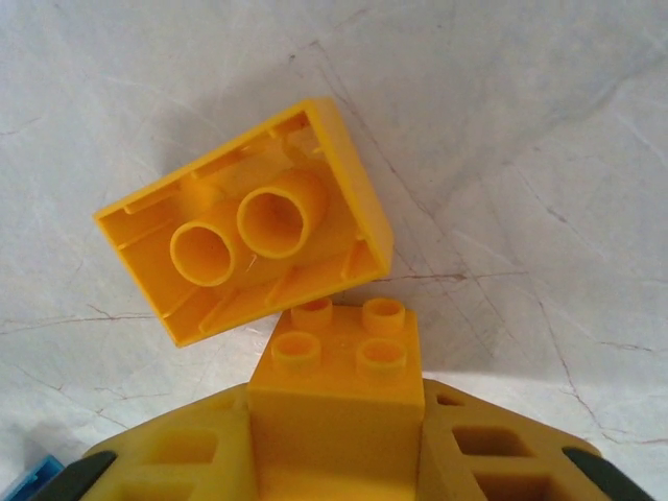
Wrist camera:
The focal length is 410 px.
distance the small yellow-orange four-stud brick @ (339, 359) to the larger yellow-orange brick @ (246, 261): 1.0 in
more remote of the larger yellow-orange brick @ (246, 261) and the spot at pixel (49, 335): the spot at pixel (49, 335)
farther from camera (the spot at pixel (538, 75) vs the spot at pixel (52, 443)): the spot at pixel (52, 443)
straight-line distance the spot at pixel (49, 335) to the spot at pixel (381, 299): 4.1 in
